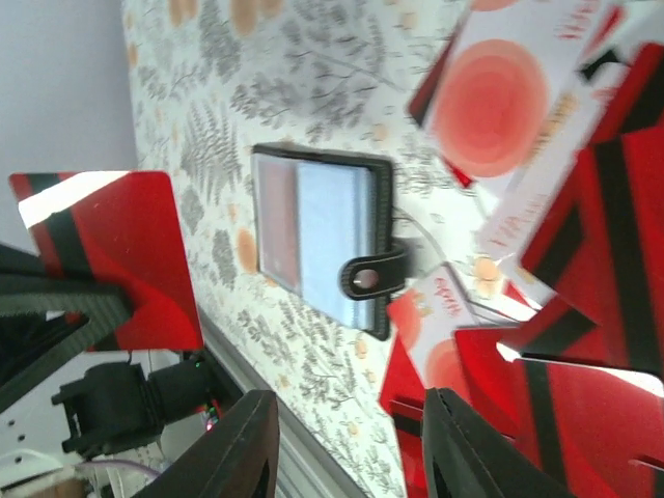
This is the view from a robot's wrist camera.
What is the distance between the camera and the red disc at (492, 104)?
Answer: 17.8 centimeters
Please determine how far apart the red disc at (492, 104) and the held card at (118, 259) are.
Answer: 16.1 centimeters
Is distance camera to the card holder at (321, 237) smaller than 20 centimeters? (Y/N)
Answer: N
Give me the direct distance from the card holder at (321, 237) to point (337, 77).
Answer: 9.4 centimeters
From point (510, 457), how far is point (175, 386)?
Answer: 48.7 centimeters
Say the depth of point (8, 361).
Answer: 19.1 centimeters
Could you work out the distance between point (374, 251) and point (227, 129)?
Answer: 20.9 centimeters
